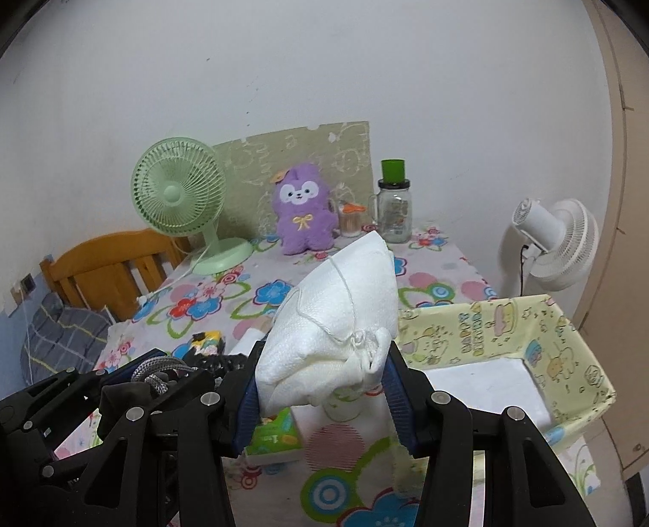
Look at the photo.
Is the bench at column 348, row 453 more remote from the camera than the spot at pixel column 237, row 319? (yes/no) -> No
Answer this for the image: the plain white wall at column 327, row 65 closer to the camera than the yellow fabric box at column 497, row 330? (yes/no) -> No
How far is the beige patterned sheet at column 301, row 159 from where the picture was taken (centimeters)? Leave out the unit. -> 64.3
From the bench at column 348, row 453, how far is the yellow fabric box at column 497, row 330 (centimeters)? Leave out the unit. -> 20.1
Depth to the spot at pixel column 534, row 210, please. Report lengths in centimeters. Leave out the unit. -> 51.8
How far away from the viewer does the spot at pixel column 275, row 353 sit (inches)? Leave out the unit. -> 3.7
